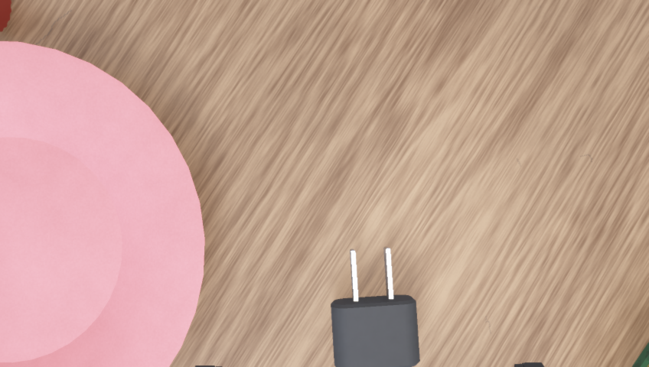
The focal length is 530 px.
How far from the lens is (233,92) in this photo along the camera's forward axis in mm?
202

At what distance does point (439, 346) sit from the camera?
20.1 centimetres

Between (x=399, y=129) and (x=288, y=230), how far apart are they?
0.189 ft

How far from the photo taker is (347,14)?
20.5 cm

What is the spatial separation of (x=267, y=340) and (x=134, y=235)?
6.3 centimetres

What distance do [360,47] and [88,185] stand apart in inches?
4.53

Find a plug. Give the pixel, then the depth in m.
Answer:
(375,326), 0.185 m

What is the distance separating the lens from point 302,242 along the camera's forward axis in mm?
201

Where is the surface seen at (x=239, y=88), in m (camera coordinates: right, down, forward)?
(-0.032, -0.037, 0.202)

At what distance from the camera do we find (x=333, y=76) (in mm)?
204

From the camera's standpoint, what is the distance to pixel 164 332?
0.603ft

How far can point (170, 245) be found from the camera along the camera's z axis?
0.612ft

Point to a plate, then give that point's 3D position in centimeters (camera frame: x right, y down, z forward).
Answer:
[90,220], at (-8.6, 1.4, 19.4)

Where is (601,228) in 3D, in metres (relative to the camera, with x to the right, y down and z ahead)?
(0.108, 0.018, 0.205)

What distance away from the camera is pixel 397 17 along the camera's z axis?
0.674ft

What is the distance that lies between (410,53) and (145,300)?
13.5 centimetres
